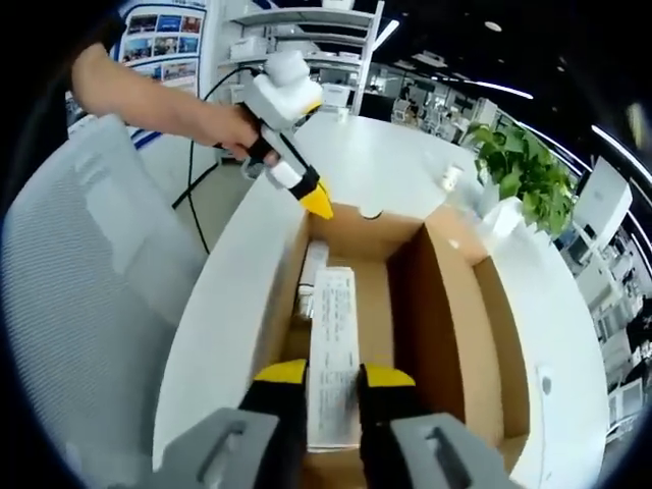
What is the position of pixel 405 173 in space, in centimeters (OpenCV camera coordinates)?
(21.8, -27.4, 59.8)

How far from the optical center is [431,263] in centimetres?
23.2

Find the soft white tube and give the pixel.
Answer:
[314,267]

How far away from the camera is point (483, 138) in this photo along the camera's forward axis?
0.39 metres

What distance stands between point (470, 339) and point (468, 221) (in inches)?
16.61

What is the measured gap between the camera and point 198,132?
17.4cm

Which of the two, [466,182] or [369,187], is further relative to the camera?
[466,182]

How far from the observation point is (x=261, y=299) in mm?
257

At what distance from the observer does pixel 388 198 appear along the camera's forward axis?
46.9cm

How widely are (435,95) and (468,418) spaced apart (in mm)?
6567

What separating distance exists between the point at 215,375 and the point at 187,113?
11.37 inches

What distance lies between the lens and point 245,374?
0.631 feet

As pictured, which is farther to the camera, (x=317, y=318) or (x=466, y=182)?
(x=466, y=182)

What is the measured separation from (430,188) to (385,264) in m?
0.38

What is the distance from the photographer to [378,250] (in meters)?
0.30

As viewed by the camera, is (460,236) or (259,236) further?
(259,236)

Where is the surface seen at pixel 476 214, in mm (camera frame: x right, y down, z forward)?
(415, -141, 523)

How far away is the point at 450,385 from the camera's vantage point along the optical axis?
144 millimetres
